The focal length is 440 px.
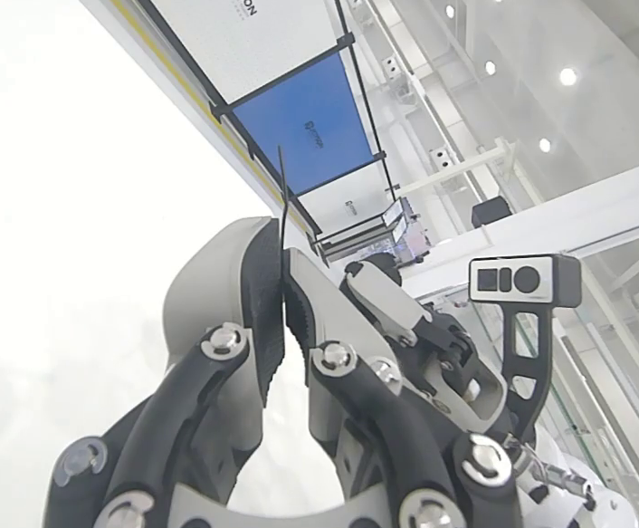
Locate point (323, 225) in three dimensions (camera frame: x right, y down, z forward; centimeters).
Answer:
(3.1, -42.7, 450.8)

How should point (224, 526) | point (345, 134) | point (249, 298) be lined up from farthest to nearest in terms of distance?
point (345, 134) > point (249, 298) > point (224, 526)

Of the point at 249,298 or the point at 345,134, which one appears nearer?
the point at 249,298

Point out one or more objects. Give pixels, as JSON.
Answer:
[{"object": "strip", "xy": [287, 181]}]

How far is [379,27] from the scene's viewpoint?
5.276 meters

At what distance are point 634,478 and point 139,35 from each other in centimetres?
615.1

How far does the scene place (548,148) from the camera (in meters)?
4.734

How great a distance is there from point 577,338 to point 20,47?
19.235ft

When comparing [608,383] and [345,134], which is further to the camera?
[608,383]

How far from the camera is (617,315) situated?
15.652 ft

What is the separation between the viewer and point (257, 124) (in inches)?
115.06

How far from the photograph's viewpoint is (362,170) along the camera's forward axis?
12.598 ft

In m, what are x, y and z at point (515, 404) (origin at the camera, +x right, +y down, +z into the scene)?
(0.124, 0.089, 0.278)

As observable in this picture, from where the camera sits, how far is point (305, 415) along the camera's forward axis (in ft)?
1.858

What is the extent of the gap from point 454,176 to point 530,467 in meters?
5.141

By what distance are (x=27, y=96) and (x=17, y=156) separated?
59 millimetres

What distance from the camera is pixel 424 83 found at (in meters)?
5.435

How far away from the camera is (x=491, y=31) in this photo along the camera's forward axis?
4797 mm
